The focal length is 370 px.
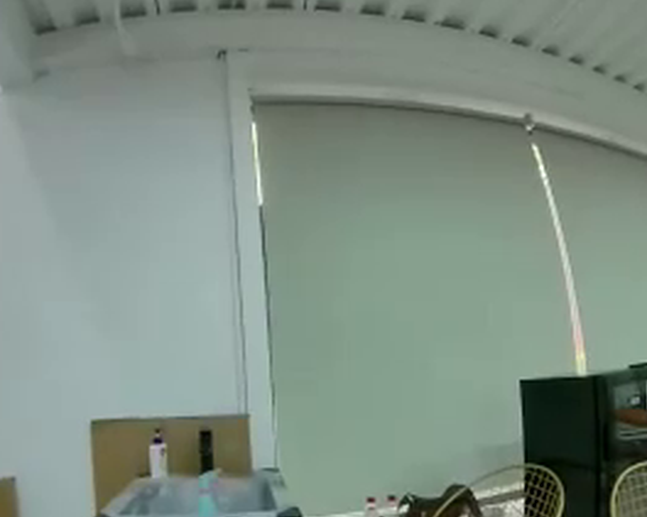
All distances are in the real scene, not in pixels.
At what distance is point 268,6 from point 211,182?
3.422ft

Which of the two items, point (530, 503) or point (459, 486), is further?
point (459, 486)

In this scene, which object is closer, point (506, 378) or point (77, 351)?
point (77, 351)

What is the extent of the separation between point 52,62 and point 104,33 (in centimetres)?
29.7

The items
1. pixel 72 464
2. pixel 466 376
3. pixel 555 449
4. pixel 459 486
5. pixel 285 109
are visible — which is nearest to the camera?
pixel 72 464

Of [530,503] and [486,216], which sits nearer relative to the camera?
[530,503]

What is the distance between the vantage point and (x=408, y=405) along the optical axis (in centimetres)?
163.5

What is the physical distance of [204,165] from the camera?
1.569 m

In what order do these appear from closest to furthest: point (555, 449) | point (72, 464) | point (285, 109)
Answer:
point (72, 464) < point (555, 449) < point (285, 109)

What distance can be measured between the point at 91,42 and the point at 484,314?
236.9 cm

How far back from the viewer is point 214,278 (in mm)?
1423

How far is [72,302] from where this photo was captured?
48.95 inches

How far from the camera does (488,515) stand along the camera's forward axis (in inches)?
57.33

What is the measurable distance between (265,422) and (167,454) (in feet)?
1.285

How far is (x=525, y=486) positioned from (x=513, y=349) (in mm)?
743

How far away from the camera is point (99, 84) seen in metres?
1.584

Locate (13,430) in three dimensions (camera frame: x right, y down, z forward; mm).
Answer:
(-1203, 639, 1016)

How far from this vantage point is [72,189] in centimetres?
138.9

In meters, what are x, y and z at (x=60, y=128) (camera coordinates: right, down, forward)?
(-1.186, -0.674, 1.464)

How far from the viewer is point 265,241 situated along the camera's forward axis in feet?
5.612

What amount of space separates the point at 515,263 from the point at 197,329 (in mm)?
1705

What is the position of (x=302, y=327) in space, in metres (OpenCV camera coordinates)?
(-0.087, 0.302, 1.627)

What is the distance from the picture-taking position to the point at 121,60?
64.23 inches
